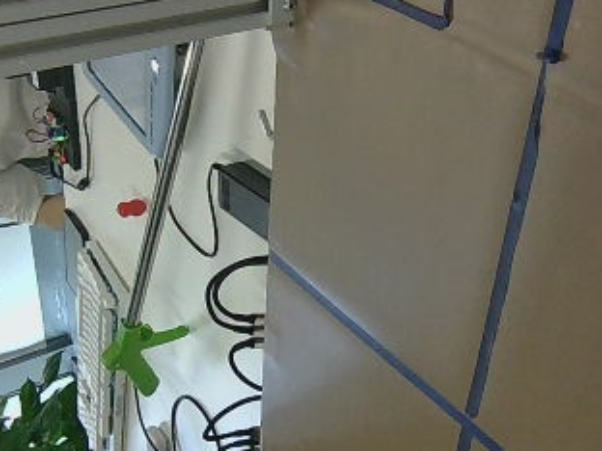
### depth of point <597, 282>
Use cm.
Maybe 47.0cm.

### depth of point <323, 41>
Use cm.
Maybe 60.7cm.

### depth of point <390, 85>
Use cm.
Maybe 56.4cm.

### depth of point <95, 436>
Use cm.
Maybe 149.9cm.

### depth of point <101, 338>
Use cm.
Maybe 131.7cm.

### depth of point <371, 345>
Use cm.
Maybe 65.9cm.

